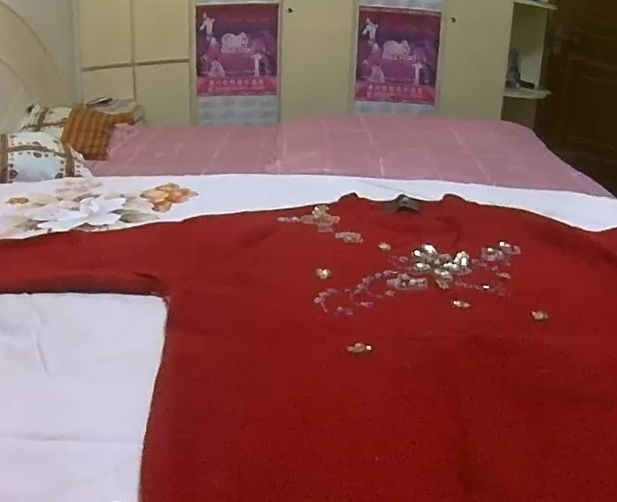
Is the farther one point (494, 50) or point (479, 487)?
point (494, 50)

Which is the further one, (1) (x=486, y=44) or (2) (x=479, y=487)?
(1) (x=486, y=44)

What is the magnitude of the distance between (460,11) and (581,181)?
4.336 ft

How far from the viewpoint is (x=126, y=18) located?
8.368 ft

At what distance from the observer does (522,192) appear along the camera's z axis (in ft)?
2.538

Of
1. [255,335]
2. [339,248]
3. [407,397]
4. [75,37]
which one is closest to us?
[407,397]

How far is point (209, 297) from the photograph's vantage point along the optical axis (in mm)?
495

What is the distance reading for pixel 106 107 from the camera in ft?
8.403

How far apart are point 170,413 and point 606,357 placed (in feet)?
1.047

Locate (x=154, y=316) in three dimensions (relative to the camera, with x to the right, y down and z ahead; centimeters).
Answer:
(-12.4, 5.0, 47.4)

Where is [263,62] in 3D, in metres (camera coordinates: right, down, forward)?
(-0.211, -0.872, 2.686)

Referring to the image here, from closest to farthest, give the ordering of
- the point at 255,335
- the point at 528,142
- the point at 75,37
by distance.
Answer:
the point at 255,335, the point at 528,142, the point at 75,37

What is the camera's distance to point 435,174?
156.7cm

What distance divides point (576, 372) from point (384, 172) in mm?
1187

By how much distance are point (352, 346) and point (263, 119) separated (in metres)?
2.487

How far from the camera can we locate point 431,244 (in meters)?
0.600

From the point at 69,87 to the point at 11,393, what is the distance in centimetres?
243.1

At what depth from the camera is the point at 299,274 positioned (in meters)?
0.543

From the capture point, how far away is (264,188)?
74.2 cm

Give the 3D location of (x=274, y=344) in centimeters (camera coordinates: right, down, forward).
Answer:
(-2.5, 6.7, 43.1)

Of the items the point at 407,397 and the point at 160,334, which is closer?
the point at 407,397

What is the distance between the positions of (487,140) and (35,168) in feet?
4.598

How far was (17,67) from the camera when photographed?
1932mm
